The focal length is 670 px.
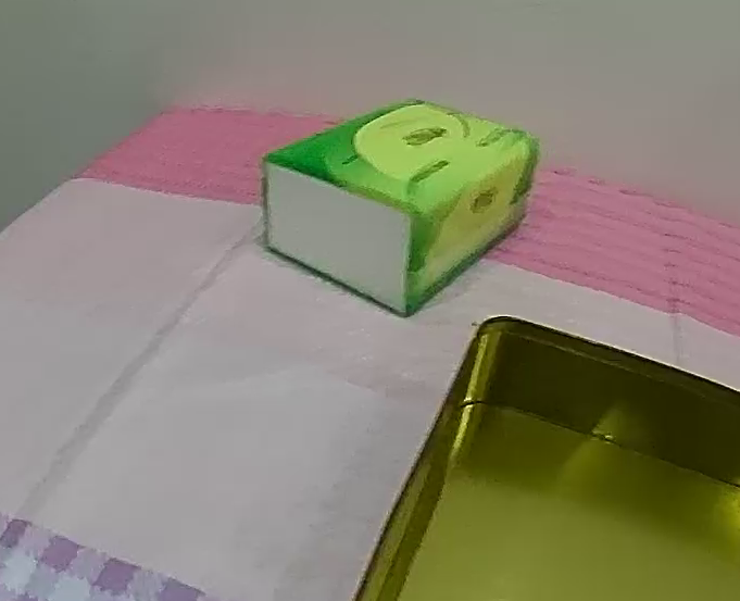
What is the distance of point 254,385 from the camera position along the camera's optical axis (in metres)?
0.288

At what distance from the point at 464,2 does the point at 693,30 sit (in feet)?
0.519

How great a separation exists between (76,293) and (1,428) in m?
0.100

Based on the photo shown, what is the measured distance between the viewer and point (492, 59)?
0.468m

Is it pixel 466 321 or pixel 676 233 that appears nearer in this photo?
pixel 466 321

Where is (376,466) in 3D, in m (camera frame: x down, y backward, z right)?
(0.065, -0.256, 0.003)

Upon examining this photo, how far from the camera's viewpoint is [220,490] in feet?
0.792

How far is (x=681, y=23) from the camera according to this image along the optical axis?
15.80 inches

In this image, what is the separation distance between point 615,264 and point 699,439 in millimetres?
164

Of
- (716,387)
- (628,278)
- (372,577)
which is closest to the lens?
(372,577)

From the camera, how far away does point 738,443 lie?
0.245 m

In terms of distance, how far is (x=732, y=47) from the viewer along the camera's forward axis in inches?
15.54

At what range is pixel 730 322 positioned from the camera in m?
0.360

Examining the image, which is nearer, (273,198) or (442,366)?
(442,366)

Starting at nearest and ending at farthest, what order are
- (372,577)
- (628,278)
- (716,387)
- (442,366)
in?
(372,577) → (716,387) → (442,366) → (628,278)

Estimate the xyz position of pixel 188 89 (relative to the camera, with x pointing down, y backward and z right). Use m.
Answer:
(-0.194, -0.561, -0.156)

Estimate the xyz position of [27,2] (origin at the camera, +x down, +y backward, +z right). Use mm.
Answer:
(-312, -546, -319)

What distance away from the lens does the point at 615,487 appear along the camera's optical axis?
252mm

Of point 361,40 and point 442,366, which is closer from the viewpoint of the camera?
point 442,366

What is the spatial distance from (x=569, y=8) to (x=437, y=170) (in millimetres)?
202

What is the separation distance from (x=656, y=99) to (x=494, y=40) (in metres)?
0.120

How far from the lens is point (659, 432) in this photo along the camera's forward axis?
0.851 feet

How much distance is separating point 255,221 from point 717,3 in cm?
33.9
